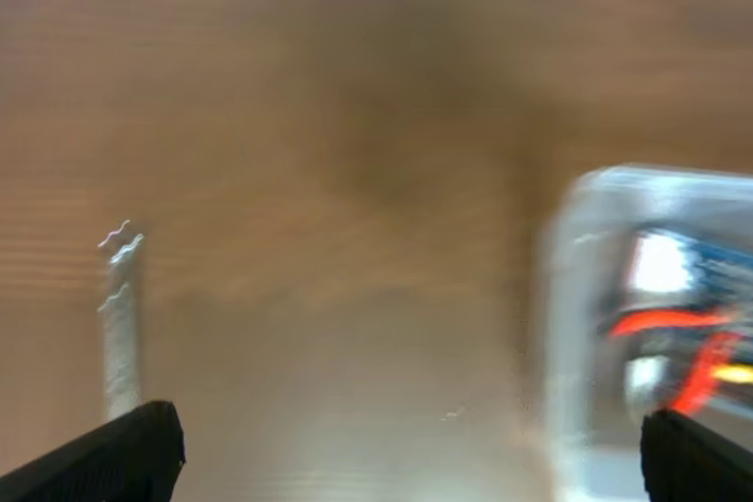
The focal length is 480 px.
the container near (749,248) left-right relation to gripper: right
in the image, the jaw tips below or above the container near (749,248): below
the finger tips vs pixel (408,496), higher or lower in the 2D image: higher
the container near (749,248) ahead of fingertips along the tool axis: 25.0 centimetres
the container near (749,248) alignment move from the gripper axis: 25.2 centimetres right, 7.2 centimetres down
